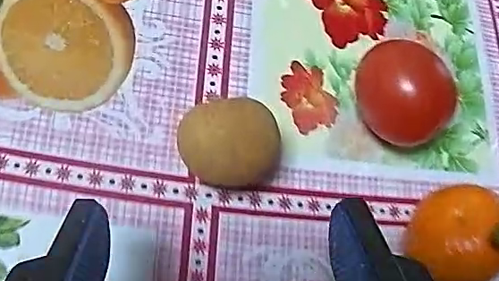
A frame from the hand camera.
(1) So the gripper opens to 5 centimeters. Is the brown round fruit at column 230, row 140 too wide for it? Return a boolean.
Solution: False
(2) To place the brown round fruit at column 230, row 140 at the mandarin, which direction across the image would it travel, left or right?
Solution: Right
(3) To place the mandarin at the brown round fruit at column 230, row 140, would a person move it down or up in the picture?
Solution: Up
